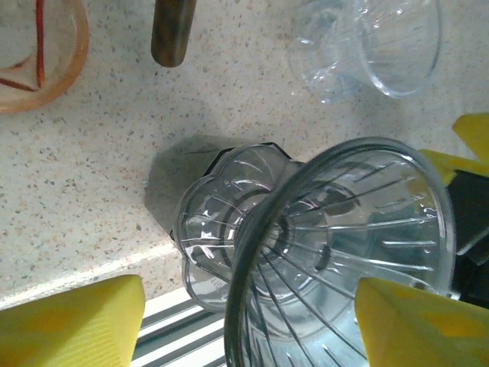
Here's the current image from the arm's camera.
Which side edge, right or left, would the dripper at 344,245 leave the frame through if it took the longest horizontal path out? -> Left
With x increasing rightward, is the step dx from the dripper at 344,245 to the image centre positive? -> No
